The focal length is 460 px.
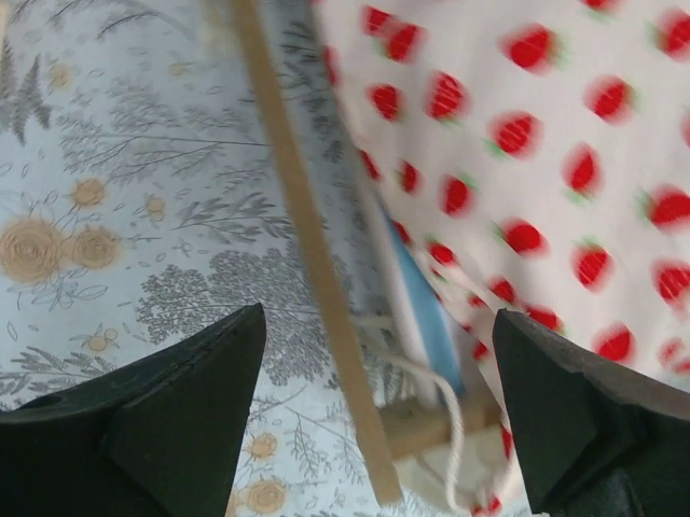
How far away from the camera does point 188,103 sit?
341 millimetres

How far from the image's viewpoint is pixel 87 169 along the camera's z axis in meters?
0.339

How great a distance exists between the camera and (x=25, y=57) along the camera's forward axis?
1.096ft

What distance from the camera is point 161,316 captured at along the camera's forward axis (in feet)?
1.130

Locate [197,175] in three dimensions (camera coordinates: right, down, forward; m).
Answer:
(-0.105, -0.060, 0.343)

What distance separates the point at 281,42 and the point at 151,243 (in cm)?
17.4

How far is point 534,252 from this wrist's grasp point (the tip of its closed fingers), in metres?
0.074

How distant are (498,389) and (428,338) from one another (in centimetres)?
4.5

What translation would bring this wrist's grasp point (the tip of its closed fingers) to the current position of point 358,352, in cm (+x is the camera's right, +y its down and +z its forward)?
(-0.5, 2.1, 5.5)

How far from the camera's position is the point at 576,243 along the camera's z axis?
17.9 cm

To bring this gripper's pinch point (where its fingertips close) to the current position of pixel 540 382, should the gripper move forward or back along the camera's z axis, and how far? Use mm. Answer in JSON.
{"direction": "back", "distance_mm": 46}

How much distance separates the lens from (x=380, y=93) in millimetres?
198

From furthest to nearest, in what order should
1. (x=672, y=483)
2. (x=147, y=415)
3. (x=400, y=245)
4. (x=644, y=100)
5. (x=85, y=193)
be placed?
(x=85, y=193), (x=400, y=245), (x=644, y=100), (x=147, y=415), (x=672, y=483)

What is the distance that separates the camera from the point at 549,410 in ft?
0.319

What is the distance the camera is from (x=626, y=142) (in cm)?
17.3

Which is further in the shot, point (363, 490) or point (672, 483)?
point (363, 490)

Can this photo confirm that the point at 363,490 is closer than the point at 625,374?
No

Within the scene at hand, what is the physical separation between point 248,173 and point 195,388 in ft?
0.865

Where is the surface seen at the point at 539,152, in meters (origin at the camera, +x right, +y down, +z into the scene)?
(0.074, -0.041, 0.171)

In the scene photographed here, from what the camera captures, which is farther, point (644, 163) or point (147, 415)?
point (644, 163)

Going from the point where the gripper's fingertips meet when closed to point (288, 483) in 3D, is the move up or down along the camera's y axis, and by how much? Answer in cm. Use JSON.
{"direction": "down", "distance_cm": 15.0}

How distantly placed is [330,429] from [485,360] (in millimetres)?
158

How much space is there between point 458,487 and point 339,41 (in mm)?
220

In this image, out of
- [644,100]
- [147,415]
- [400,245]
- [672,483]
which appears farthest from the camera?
[400,245]

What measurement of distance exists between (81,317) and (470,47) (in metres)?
0.312

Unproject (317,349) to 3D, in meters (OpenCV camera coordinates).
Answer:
(-0.020, 0.069, 0.352)

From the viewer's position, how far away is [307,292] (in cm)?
35.0
